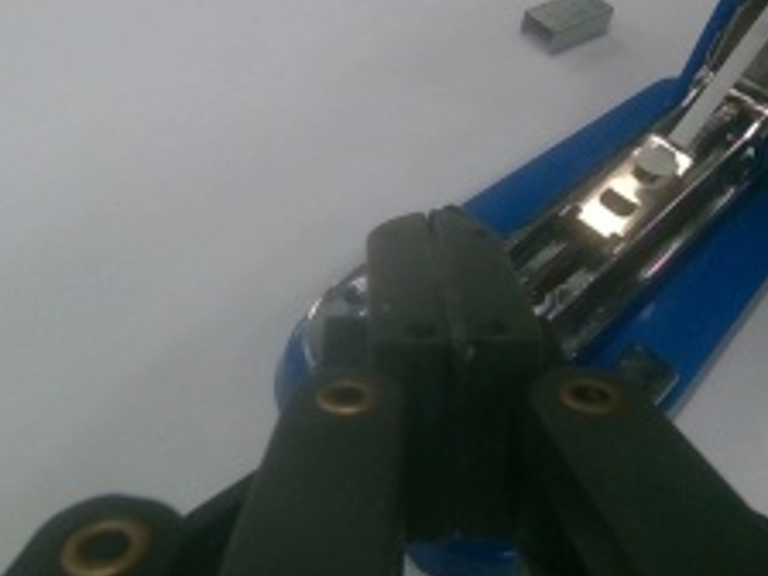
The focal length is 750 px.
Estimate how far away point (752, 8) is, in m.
0.138
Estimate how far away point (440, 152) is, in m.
0.182
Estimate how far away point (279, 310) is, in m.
0.150
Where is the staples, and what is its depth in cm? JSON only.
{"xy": [567, 22], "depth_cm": 20.9}
